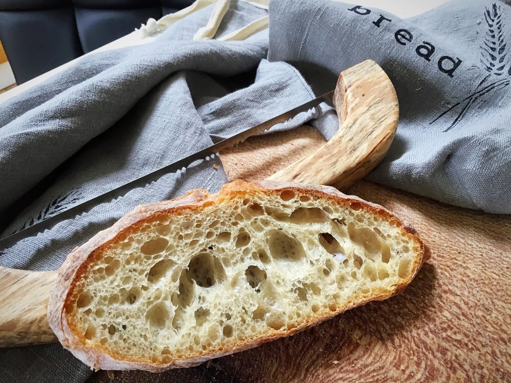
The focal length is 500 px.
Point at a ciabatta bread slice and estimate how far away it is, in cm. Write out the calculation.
Position in the image: (227, 273)
Endpoints: (48, 314), (413, 232)
Size in pixels = sqrt((413 - 48)^2 + (314 - 232)^2) = 374 px
Physical size ≈ 15.0 cm
Depth = focal length * physical size / size in pixels = 500 * 15.0 / 374 = 20.1 cm
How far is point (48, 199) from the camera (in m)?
0.260
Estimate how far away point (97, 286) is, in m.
0.189
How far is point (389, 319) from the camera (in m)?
0.210
